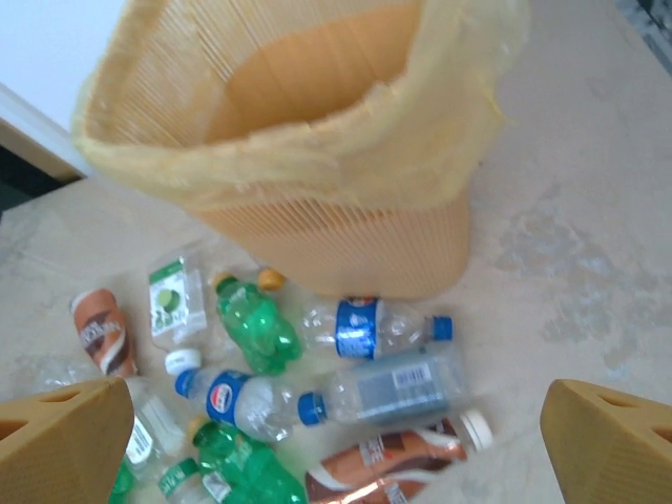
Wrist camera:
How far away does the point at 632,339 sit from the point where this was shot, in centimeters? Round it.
In this image, the depth of the point at 632,339 is roughly 36 cm.
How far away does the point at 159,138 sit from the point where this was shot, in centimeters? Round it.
In this image, the depth of the point at 159,138 is roughly 32 cm.
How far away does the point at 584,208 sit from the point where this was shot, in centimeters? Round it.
In this image, the depth of the point at 584,208 is roughly 43 cm.
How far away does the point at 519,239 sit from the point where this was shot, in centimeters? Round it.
In this image, the depth of the point at 519,239 is roughly 44 cm.
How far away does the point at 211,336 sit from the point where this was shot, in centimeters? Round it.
In this image, the depth of the point at 211,336 is roughly 53 cm.
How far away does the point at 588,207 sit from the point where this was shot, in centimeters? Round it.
In this image, the depth of the point at 588,207 is roughly 43 cm.
